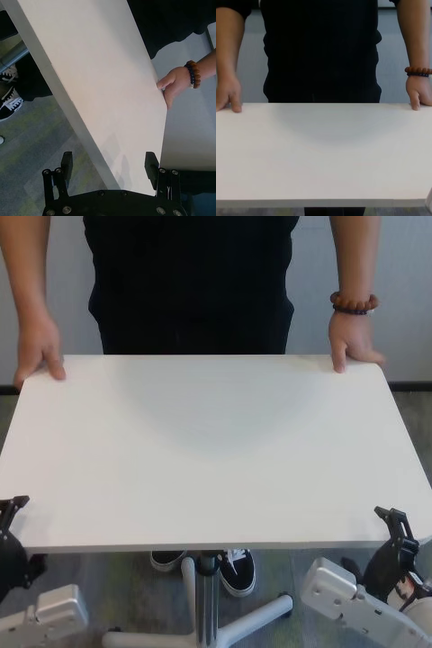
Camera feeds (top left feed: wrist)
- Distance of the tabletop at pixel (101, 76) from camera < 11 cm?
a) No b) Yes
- a
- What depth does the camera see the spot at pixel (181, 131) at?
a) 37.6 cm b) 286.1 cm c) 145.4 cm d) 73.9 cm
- c
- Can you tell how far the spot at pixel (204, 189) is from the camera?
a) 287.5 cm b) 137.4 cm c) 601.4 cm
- b
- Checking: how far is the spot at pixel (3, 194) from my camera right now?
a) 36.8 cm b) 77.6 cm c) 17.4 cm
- b
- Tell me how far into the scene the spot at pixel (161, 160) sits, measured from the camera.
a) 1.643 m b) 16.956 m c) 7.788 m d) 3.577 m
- a
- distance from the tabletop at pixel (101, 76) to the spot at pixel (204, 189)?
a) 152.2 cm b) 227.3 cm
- a
